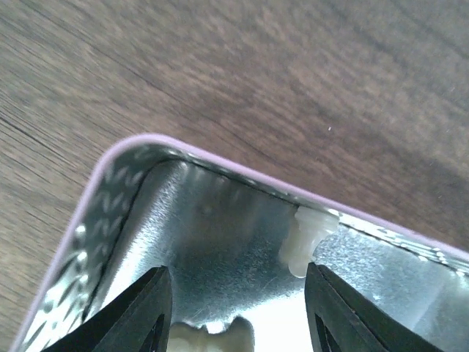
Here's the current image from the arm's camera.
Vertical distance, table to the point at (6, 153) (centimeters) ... 0.0
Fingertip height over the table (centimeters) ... 1.8
